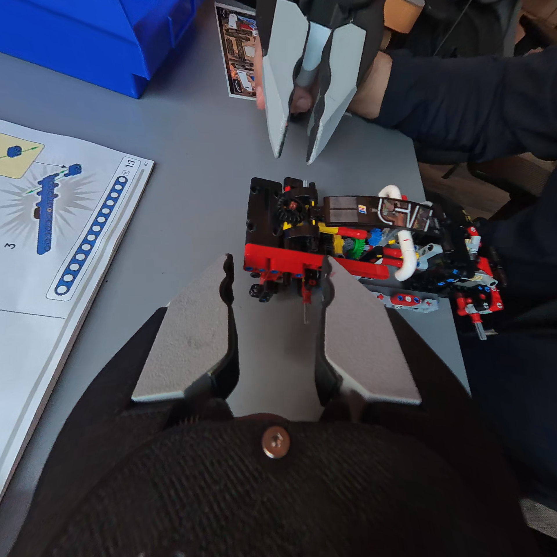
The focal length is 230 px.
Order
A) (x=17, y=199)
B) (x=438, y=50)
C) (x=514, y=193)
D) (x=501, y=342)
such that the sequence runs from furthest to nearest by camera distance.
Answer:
(x=438, y=50) → (x=514, y=193) → (x=501, y=342) → (x=17, y=199)

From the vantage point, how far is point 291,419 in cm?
15.5

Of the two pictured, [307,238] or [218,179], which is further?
[218,179]

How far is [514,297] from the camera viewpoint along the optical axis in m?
0.230

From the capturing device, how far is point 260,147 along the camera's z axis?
246mm

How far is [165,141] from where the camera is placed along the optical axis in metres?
0.217

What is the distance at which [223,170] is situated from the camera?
221 mm

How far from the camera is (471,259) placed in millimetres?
181

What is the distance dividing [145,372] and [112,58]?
26.7 centimetres

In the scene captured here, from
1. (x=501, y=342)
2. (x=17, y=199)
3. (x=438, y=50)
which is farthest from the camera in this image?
(x=438, y=50)

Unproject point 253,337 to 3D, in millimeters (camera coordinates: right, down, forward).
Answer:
(-18, 43, 170)

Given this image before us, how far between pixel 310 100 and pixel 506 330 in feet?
0.986

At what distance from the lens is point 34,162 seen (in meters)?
0.175

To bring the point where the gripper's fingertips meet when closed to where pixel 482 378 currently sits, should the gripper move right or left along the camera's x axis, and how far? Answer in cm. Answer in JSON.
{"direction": "right", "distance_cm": 20.7}

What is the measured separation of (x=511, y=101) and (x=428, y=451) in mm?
423

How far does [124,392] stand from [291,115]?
319 millimetres

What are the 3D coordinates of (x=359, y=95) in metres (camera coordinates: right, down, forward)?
(0.098, -0.222, 0.283)

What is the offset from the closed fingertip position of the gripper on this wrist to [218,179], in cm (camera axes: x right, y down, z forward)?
(-5.5, -7.7, 6.4)

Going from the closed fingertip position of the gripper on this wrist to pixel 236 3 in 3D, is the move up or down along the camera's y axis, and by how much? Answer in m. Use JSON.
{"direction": "up", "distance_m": 0.392}

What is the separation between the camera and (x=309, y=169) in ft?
0.827

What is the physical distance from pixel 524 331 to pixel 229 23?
0.505m

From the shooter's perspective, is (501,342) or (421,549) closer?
(421,549)

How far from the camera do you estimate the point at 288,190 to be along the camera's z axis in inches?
6.26

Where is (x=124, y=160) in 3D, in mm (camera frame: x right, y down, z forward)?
(-129, -98, 195)

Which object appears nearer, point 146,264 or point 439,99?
point 146,264

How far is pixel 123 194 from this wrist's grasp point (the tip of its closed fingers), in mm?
135

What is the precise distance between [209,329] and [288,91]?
0.557ft
